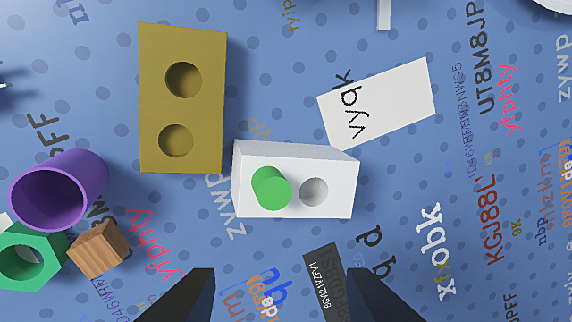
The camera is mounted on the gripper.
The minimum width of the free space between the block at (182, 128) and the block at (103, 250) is 46 millimeters.
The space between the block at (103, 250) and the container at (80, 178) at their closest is 18 millimeters.
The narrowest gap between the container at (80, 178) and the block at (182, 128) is 23 millimeters.
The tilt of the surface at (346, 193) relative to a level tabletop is 0°.
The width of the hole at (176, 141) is 21 millimeters.
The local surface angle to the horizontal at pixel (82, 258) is 0°.
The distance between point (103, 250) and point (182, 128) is 92 millimeters.
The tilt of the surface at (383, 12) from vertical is 87°.
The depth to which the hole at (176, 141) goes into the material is 8 millimeters.
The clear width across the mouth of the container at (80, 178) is 33 millimeters.
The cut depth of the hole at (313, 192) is 15 millimeters.
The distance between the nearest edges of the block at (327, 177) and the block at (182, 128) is 9 millimeters.
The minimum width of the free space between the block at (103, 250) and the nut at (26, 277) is 8 millimeters.
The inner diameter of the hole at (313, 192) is 19 millimeters.
